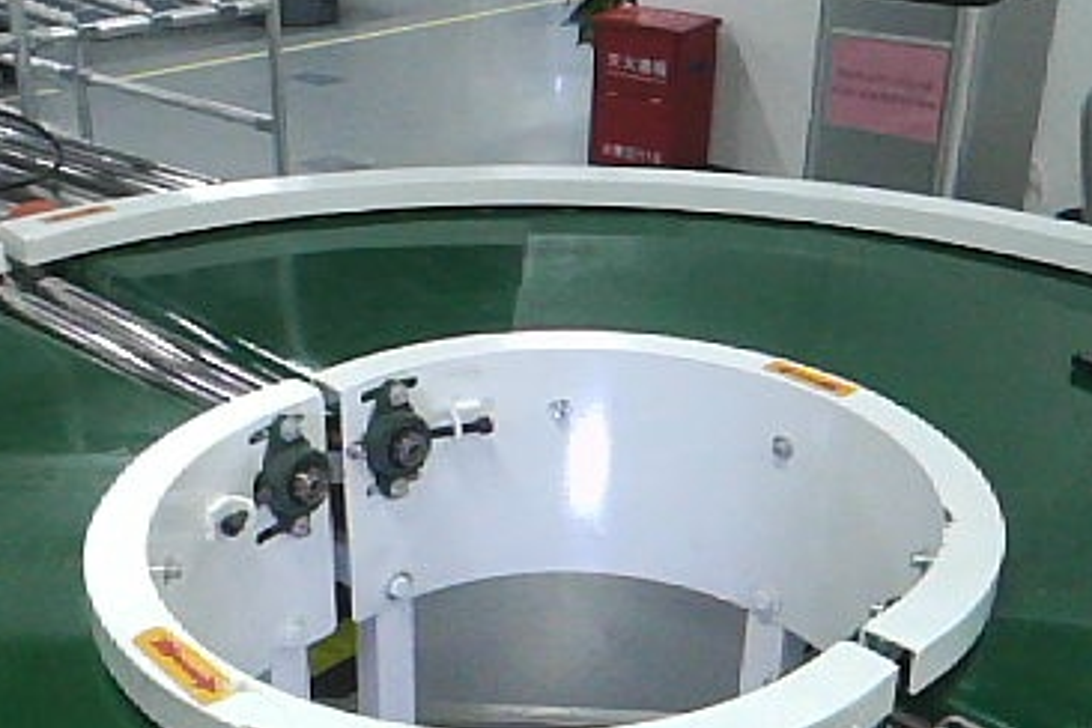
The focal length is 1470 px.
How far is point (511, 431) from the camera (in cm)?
130.6
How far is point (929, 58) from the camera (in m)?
3.252
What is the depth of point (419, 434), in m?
1.255
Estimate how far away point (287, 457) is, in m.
1.157
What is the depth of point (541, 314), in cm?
147.0
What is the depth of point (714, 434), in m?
1.271
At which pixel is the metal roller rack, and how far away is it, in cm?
(7, 4), 243.8 cm
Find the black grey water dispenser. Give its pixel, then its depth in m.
(938, 52), 3.274 m
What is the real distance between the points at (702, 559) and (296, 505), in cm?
38.1
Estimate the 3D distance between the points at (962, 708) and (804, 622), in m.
0.373
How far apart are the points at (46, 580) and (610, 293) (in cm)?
71.6
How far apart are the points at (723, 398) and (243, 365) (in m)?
0.455
